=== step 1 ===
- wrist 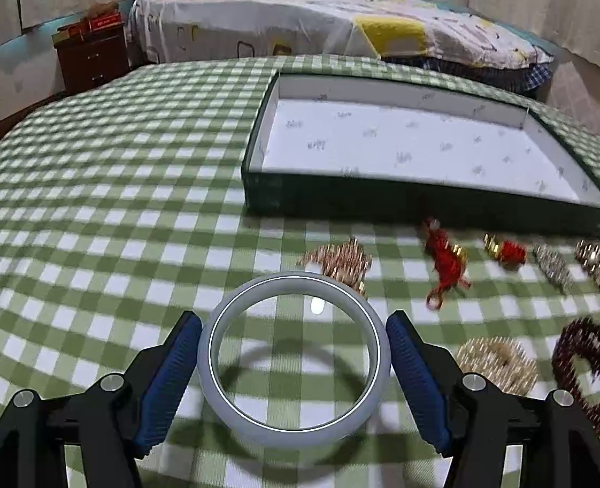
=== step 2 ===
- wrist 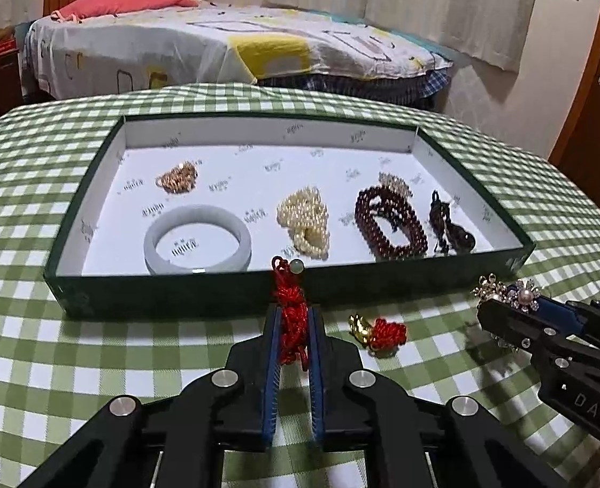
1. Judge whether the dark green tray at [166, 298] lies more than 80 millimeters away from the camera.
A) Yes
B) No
A)
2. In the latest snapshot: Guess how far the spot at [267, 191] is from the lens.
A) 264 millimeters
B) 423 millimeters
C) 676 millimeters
A)
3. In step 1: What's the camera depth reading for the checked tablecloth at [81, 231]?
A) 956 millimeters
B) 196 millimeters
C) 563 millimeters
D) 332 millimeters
B)
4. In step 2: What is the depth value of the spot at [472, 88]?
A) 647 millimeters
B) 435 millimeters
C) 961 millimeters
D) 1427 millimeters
D)
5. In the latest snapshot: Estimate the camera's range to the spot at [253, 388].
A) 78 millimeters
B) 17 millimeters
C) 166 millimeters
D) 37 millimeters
A)
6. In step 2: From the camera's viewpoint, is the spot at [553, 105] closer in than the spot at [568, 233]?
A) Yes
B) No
B)
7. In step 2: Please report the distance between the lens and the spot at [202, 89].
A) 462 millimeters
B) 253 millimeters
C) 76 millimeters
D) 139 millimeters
A)
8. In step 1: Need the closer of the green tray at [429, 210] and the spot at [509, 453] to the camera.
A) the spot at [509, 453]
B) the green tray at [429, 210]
A)
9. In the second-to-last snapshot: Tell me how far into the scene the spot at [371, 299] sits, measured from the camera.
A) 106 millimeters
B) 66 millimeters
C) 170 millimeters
C)
